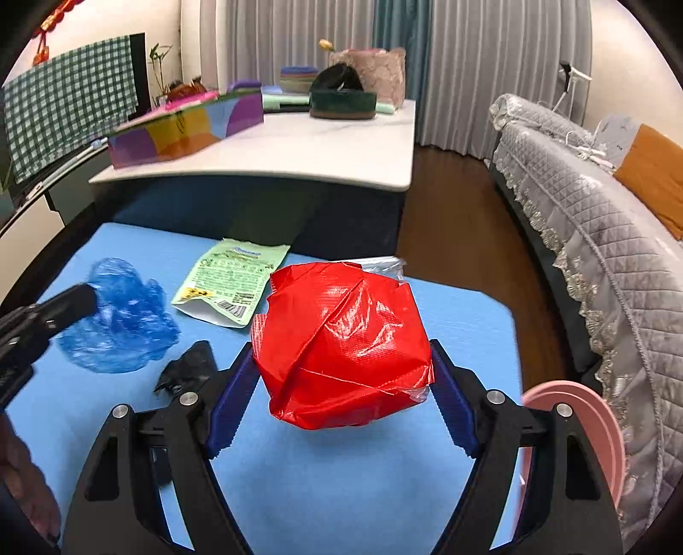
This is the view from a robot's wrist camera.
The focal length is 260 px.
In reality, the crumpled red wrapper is 7.2 cm wide.
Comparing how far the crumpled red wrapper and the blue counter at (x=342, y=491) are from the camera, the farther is the blue counter.
